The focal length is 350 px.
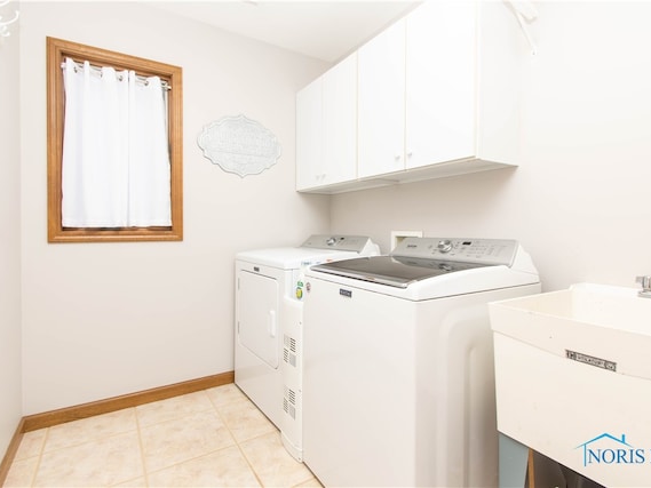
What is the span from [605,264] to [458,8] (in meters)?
1.21

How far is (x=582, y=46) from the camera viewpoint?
1.38 m

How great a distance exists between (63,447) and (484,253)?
228cm

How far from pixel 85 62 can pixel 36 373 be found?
5.84 ft

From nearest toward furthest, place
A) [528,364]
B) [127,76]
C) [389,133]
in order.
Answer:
1. [528,364]
2. [389,133]
3. [127,76]

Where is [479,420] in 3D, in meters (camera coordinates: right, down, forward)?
(0.57, 0.65, 1.27)

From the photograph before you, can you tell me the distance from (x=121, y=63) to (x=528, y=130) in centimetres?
230

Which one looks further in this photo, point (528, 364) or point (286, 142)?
point (286, 142)

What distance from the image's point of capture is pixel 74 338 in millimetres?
2082

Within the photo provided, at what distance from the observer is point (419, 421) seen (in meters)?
1.10

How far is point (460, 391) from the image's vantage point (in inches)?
47.3

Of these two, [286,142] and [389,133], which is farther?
[286,142]

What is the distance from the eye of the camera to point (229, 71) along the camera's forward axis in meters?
2.48

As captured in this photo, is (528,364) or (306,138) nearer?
(528,364)

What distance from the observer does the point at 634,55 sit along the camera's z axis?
4.05 feet

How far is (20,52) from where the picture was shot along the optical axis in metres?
1.90

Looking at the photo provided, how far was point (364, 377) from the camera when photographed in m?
1.28

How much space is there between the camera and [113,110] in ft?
7.03

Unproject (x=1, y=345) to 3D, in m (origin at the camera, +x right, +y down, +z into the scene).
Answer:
(-1.44, 0.45, 1.61)

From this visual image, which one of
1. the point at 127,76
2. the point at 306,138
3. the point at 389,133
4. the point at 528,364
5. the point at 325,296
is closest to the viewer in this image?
the point at 528,364

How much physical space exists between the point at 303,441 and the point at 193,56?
242cm

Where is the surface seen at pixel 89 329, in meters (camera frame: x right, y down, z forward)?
(-1.39, 0.51, 2.12)

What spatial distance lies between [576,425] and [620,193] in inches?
35.7
